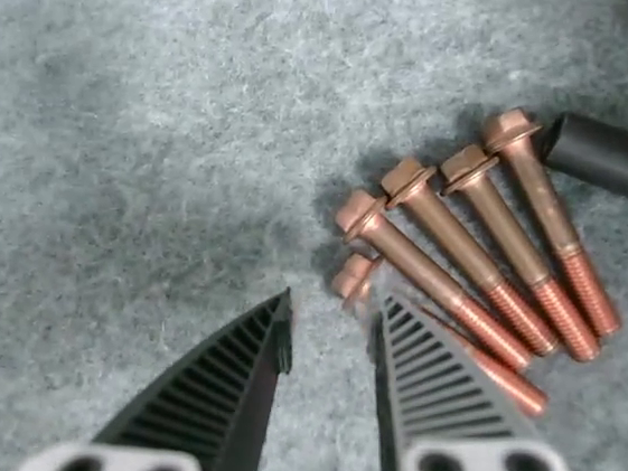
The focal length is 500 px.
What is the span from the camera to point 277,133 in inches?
6.99

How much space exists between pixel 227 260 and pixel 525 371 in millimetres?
103

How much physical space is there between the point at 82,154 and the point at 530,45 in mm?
162

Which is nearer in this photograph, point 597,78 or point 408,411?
point 408,411

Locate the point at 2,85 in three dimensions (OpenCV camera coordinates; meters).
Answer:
(-0.119, -0.057, 0.191)

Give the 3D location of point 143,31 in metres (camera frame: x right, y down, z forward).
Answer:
(-0.063, -0.076, 0.187)

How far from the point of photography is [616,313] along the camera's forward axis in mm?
155

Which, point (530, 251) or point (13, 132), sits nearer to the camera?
point (530, 251)

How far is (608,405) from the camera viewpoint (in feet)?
0.514

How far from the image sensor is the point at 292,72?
0.588 ft

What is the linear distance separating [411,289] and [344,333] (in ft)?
0.087

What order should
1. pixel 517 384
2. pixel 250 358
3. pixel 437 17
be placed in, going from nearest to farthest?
pixel 250 358
pixel 517 384
pixel 437 17

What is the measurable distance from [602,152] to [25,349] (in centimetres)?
20.1

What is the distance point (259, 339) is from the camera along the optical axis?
0.120m

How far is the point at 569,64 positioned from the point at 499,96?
0.025 m

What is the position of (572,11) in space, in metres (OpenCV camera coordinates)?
(0.087, -0.075, 0.172)

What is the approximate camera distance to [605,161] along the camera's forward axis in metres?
0.153

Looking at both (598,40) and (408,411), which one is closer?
(408,411)

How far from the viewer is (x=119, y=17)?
0.189 m

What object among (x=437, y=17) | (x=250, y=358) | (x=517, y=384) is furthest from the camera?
(x=437, y=17)

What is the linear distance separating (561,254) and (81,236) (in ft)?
0.529

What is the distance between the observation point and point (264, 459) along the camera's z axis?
0.545 feet

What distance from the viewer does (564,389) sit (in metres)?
0.159
